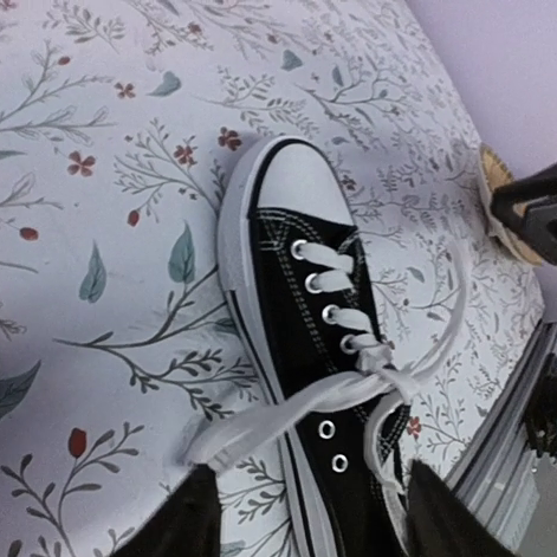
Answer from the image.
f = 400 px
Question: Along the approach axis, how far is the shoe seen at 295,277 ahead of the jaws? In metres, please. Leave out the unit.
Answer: 0.103

